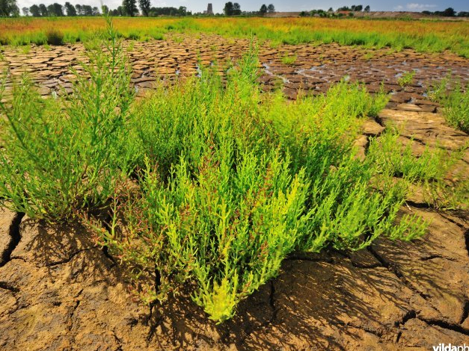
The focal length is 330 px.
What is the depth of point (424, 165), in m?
0.62
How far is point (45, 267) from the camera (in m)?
0.46
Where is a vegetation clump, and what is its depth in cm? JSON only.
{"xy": [204, 173], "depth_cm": 48.1}
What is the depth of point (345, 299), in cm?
42.4
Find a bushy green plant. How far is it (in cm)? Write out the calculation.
Position in the image: (63, 140)
Edge pixels: (15, 209), (123, 52)
Apparent size = √((123 − 15)² + (209 − 52)²) = 191 px
Actual size ≈ 29.2 cm
Distance from the camera = focal length × actual size ÷ apparent size = 330 × 29.2 ÷ 191 = 50.5 cm
